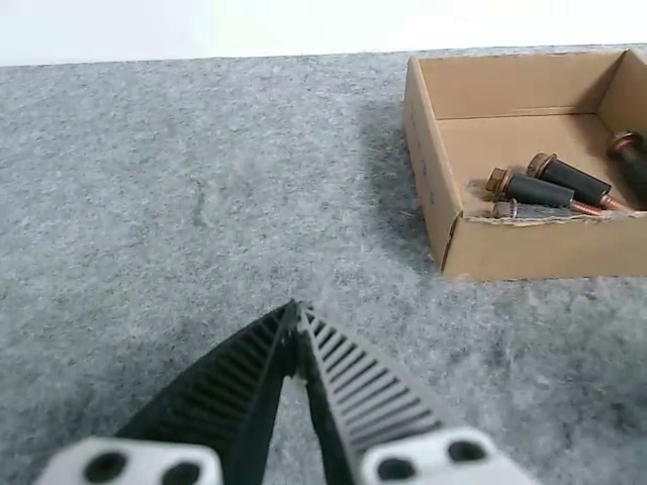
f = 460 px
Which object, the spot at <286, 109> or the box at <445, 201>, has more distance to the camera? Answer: The spot at <286, 109>.
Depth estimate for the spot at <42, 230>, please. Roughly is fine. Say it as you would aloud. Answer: Twenty-eight centimetres.
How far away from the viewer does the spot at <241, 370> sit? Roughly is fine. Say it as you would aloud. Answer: Ten centimetres.
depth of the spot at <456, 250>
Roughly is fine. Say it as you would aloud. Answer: Twenty-two centimetres.
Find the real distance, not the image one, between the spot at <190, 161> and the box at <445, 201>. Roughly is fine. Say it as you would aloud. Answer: Nineteen centimetres.
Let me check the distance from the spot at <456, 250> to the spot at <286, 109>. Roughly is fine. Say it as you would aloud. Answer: Twenty centimetres.
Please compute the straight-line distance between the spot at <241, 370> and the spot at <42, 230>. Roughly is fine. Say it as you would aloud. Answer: Twenty-four centimetres.
